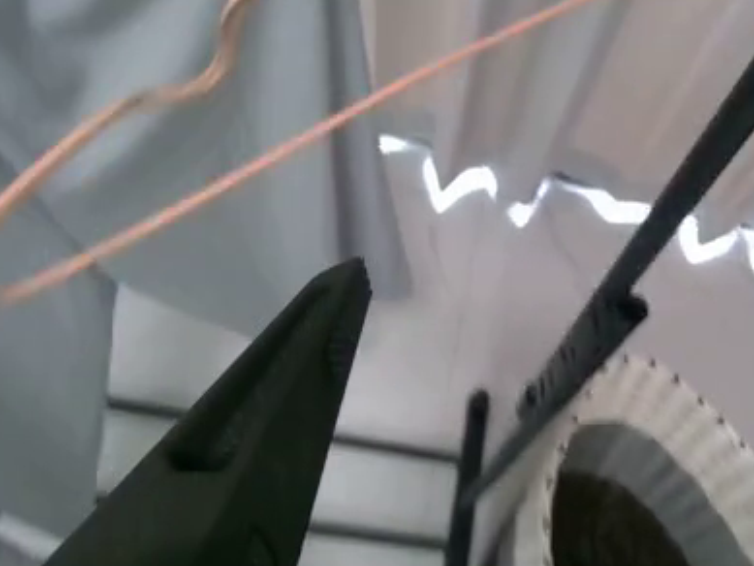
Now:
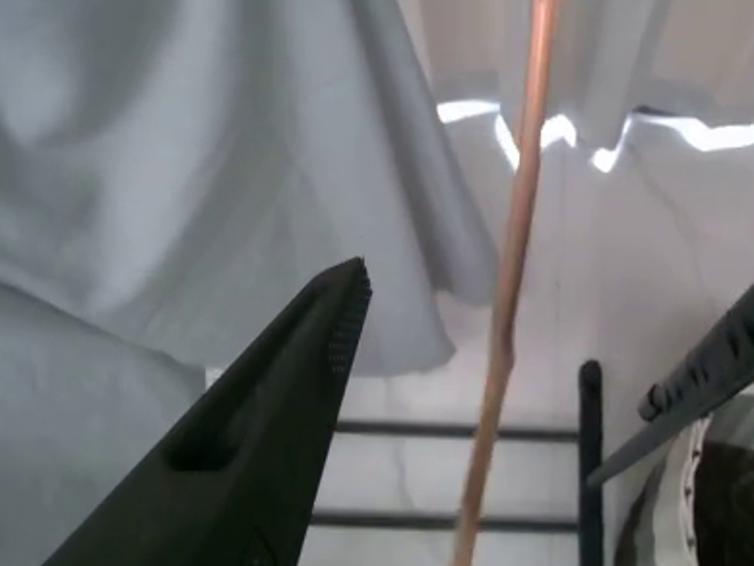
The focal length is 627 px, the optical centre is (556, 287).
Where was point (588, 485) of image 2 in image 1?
[461, 505]
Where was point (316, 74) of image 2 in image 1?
[286, 42]
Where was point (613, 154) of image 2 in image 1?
[528, 210]
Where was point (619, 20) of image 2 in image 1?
[548, 88]
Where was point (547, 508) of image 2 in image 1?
[417, 526]
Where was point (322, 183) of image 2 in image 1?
[268, 140]
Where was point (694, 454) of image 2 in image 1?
[560, 449]
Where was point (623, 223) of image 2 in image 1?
[528, 272]
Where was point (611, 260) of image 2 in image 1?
[513, 303]
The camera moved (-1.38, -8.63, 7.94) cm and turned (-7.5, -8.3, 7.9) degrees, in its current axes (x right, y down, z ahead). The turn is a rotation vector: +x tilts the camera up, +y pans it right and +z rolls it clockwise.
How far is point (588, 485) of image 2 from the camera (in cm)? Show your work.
In image 1: (461, 505)
Lens distortion: small
With the camera's turn undone = (461, 505) rotated by (7.5, 8.3, -7.9) degrees = (578, 420)
Parallax in y = 420 - 485 = -65 px
Pixels from centre = 420 - 287 = 133 px
Depth = (focal length × move down - pixels from centre × move ahead) / parallax = (627 × (-8.63) - 133 × 7.94) / (-65) = (-5411.01 - 1056.02) / (-65) = -6467.03 / (-65) = 99.5 cm
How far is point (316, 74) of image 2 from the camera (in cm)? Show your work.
In image 1: (286, 42)
Lens distortion: small
With the camera's turn undone = (286, 42) rotated by (7.5, 8.3, -7.9) degrees = (340, -7)
Parallax in y = -7 - 74 = -81 px
Pixels from centre = -7 - 287 = -294 px
Depth = (focal length × move down - pixels from centre × move ahead) / parallax = (627 × (-8.63) - (-294) × 7.94) / (-81) = (-5411.01 - (-2334.36)) / (-81) = -3076.65 / (-81) = 38.0 cm
